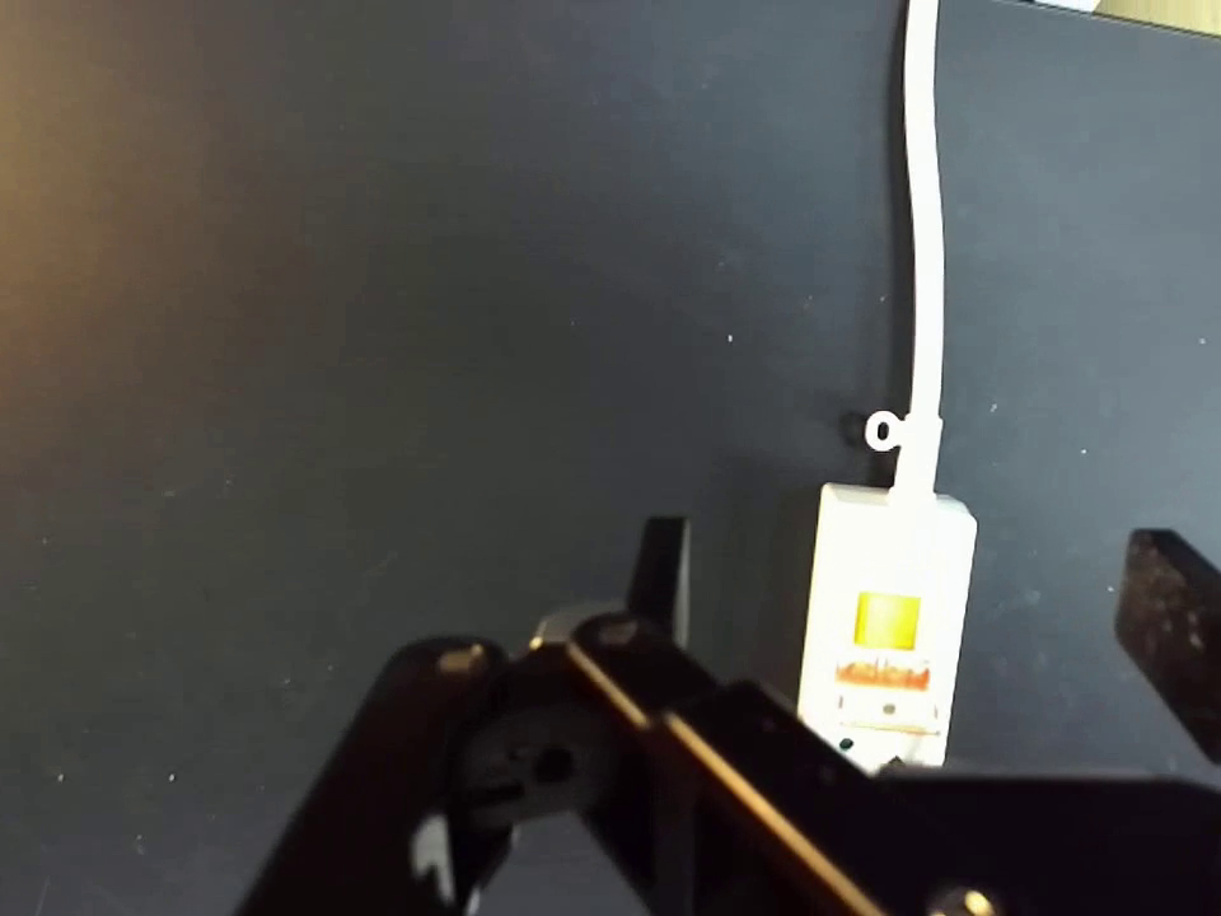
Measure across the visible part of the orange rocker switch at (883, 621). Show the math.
True span ≈ 2.1 cm
Edges: (856, 619), (917, 624)
Apparent span = √((917 − 856)² + (624 − 619)²) = 61 px
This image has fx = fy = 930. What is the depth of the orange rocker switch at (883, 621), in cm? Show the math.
Distance from the camera = focal length × true span ÷ apparent span = 930 × 2.1 ÷ 61 = 32.0 cm
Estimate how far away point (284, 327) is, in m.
0.342
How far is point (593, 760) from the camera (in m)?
0.116
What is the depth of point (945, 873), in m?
0.072
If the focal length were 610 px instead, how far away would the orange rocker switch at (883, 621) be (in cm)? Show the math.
Distance from the camera = focal length × true span ÷ apparent span = 610 × 2.1 ÷ 61 = 21.0 cm
